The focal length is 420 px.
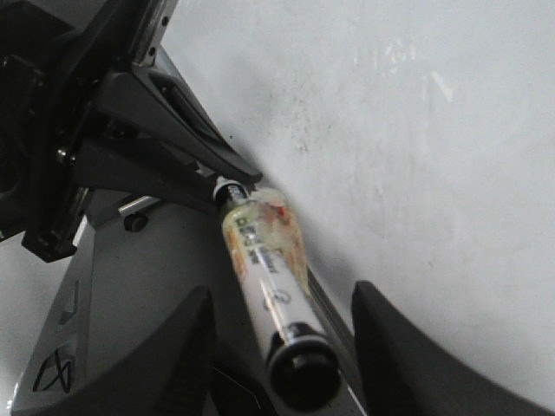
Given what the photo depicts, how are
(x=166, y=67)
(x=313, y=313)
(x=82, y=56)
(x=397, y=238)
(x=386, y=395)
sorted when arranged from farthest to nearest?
1. (x=166, y=67)
2. (x=397, y=238)
3. (x=82, y=56)
4. (x=313, y=313)
5. (x=386, y=395)

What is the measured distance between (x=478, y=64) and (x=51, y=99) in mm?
194

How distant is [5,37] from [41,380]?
419 mm

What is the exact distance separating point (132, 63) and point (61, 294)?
0.359 m

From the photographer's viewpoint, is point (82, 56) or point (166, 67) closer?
point (82, 56)

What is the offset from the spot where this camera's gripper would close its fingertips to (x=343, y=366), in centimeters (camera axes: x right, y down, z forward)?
(3.7, 6.9, 14.0)

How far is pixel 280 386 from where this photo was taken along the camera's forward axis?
89 millimetres

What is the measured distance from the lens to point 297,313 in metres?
0.098

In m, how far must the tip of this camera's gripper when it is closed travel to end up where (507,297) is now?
0.126

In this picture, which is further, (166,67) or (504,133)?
(166,67)

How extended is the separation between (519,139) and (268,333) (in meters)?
0.153

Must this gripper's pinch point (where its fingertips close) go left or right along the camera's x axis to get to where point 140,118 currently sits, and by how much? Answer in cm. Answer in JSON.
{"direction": "left", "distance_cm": 6.2}

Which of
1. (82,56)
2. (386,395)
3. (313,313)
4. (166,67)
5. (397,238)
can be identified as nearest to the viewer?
(386,395)

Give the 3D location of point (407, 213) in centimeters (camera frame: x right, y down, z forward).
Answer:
(6.8, 0.8, 22.9)

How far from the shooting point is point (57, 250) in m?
0.218

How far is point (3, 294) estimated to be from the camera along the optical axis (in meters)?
0.453

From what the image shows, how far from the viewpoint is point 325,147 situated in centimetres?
27.2

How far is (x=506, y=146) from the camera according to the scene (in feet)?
0.633

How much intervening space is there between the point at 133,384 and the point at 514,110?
0.622 feet

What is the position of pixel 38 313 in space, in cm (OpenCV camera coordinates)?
(-25.4, 12.0, 44.9)

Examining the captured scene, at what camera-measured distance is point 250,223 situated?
143 mm

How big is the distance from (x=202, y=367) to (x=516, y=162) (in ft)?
0.536

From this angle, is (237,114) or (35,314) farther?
(35,314)

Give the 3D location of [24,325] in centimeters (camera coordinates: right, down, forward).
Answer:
(-26.8, 13.2, 44.8)

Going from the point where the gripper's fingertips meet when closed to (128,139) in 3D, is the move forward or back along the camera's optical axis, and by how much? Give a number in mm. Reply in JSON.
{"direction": "forward", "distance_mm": 84}

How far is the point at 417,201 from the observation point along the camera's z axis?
22.4cm

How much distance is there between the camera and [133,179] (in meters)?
0.194
